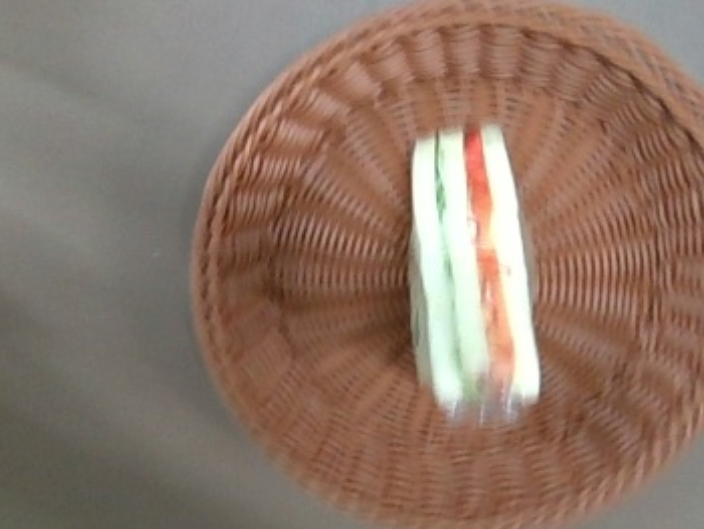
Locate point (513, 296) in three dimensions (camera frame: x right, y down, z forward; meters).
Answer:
(0.073, 0.015, 0.361)

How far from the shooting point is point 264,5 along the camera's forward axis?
1.426 feet

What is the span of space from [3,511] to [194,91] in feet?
1.017

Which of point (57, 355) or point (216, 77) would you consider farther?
point (57, 355)

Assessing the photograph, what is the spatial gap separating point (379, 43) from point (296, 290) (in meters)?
0.148

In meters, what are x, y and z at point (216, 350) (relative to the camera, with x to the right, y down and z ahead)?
(-0.075, 0.048, 0.424)

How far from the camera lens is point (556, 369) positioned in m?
0.459

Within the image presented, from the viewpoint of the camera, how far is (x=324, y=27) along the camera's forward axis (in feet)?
1.431

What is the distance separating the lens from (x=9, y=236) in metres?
0.467

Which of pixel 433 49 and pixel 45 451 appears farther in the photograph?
pixel 45 451

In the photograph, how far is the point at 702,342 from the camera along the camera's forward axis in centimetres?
42.3

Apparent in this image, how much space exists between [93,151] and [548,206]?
26.3 cm

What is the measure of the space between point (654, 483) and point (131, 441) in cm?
33.2

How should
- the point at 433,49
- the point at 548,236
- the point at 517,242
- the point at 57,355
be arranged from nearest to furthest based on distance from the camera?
the point at 517,242
the point at 433,49
the point at 548,236
the point at 57,355

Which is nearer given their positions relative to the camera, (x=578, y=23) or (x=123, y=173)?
(x=578, y=23)

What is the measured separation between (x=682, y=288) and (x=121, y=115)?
0.329 m

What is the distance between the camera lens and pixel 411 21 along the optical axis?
383mm

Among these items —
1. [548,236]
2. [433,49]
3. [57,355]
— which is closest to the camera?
[433,49]

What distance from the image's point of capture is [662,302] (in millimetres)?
444

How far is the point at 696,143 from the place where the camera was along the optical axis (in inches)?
15.50

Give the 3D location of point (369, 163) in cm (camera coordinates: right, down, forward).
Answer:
(0.9, -5.6, 43.9)

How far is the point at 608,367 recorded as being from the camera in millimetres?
458

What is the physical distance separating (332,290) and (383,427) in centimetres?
9.1
